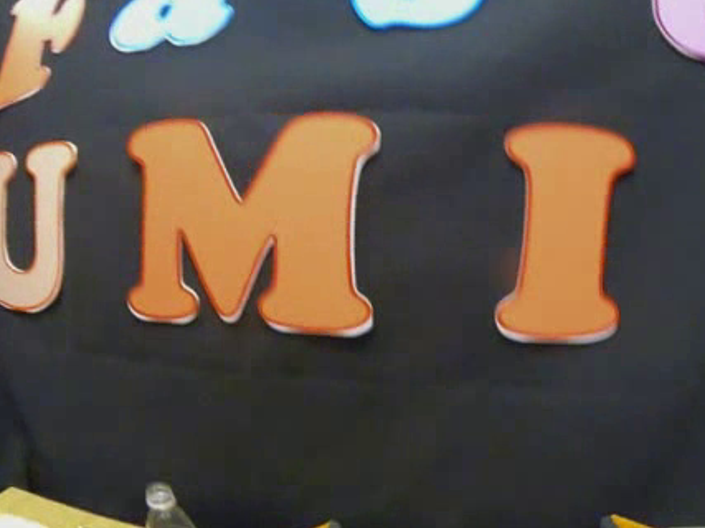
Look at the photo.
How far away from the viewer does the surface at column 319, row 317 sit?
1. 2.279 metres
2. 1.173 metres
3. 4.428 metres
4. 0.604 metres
4.
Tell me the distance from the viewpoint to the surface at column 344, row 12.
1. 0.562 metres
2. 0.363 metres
1.
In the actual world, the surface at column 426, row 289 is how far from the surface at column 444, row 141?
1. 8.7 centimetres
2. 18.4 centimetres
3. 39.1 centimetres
2.
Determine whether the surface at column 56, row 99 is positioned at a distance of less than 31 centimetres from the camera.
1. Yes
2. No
2.
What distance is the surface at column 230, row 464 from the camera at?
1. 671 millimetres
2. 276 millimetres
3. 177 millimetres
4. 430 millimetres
1.
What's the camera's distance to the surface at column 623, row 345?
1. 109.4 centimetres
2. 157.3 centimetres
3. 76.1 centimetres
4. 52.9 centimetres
4.
